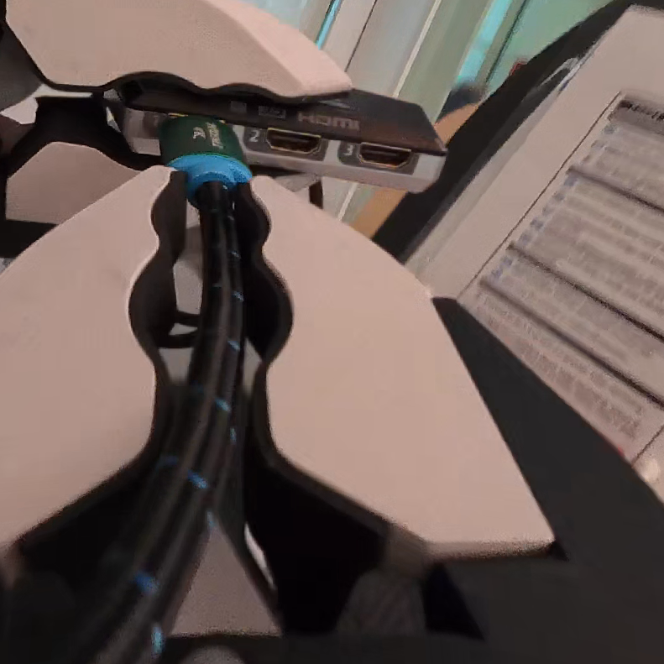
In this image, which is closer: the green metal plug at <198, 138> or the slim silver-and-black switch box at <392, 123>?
green metal plug
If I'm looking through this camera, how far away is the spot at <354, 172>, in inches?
7.3
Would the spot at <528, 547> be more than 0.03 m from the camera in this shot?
yes
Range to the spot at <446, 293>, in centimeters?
43.7
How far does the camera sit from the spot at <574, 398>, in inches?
14.9
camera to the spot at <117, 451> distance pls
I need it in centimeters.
7.3
